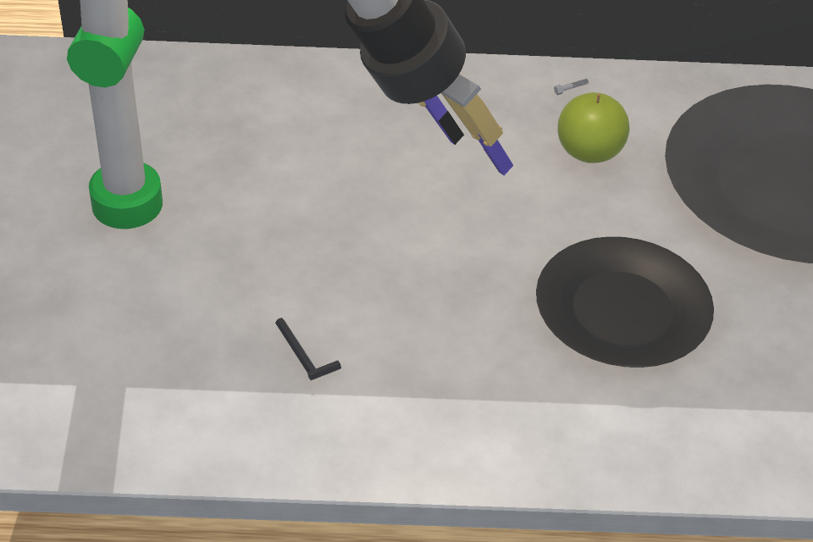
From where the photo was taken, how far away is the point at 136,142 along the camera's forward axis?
1.405 metres

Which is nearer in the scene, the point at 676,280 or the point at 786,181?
the point at 676,280

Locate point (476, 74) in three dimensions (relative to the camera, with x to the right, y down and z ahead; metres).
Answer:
(0.075, -0.212, 1.637)

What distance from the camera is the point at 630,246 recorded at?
4.742 ft

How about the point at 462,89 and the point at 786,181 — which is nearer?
the point at 462,89

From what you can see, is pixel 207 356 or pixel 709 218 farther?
pixel 709 218

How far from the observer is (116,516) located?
2.016m

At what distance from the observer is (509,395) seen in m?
1.331

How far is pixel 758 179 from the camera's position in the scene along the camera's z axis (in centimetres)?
153.2

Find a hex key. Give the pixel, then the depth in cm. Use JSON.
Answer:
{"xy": [303, 356], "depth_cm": 134.3}

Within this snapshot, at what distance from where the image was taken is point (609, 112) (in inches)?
59.14

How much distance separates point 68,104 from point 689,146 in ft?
2.109

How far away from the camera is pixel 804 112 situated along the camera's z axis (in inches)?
62.76

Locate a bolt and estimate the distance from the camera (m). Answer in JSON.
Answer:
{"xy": [571, 85], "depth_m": 1.619}

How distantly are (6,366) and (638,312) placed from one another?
0.571 m

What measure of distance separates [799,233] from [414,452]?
0.465 m

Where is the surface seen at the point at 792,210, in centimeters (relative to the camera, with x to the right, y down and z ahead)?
(38.2, -6.0, 150.2)

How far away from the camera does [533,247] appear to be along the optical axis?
145.8 cm

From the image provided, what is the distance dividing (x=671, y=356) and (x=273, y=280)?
0.373 metres
